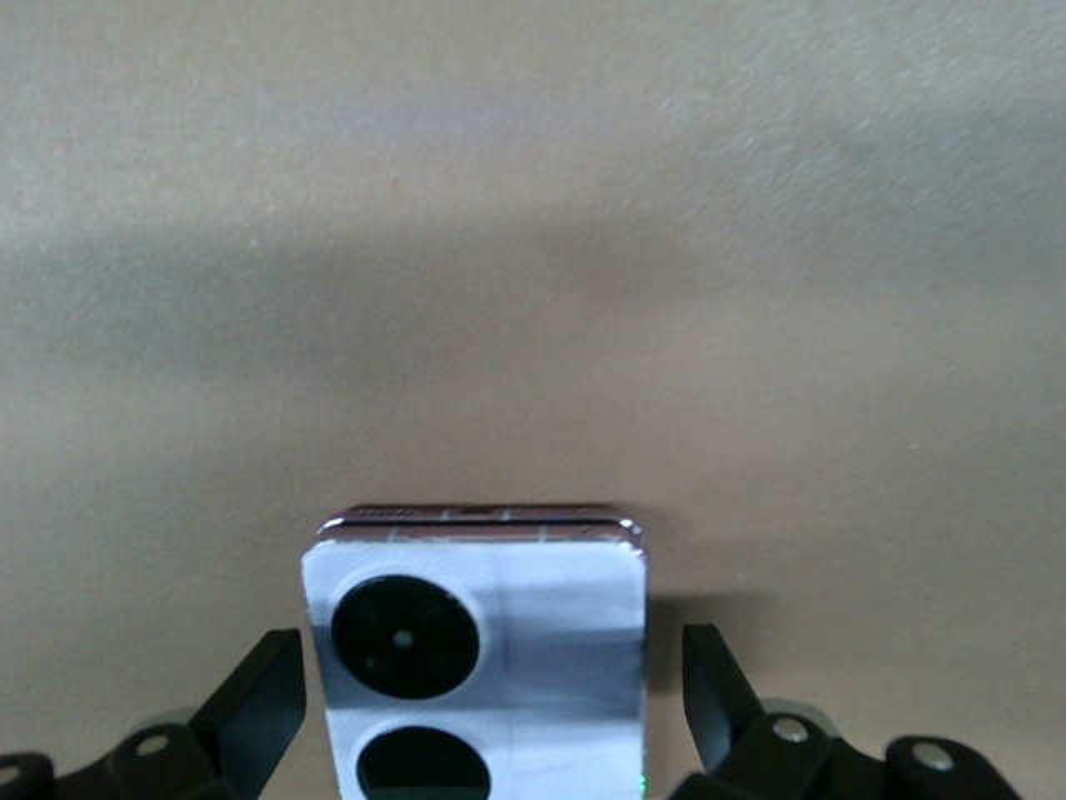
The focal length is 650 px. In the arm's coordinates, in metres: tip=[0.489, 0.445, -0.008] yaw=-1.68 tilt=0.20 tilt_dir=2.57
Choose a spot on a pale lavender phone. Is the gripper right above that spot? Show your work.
Pale lavender phone: pixel (475, 642)
Going straight down, the gripper lands at: (494, 637)
Error right in the image ≈ 0.000 m
Error up in the image ≈ 0.017 m
Image right, in the arm's axes = (cos(yaw), sin(yaw)) = (cos(-1.68), sin(-1.68)) = (-0.109, -0.994)
Image up, in the arm's axes = (-sin(yaw), cos(yaw)) = (0.994, -0.109)
Move = error right × image right + error up × image up = 0.000 × (-0.109, -0.994) + 0.017 × (0.994, -0.109) = (0.017, -0.002) m
Goal = tip + move = (0.489, 0.445) + (0.017, -0.002) = (0.506, 0.443) m
Distance to move = √(0.017² + (-0.002)²) = 0.017 m
Lined up (within 0.02 m)? 0.017 < 0.02, so yes
